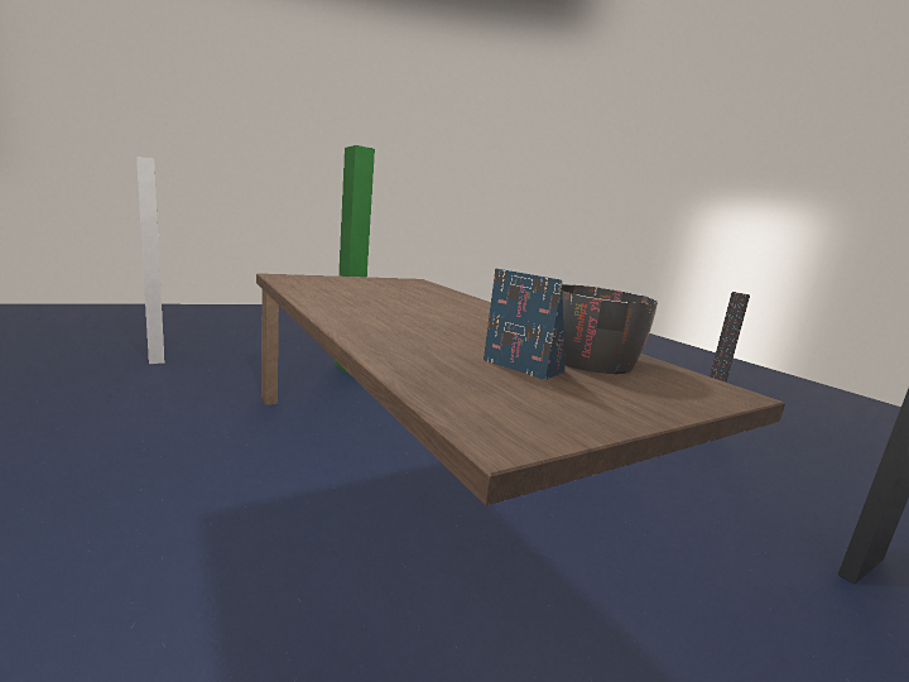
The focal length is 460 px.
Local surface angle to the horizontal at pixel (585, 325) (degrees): 85 deg
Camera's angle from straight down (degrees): 76 deg
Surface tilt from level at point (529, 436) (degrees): 0 deg
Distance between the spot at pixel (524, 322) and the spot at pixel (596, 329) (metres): 0.108m
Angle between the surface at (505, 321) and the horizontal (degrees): 90 deg
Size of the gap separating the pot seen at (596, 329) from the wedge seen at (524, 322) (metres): 0.030m
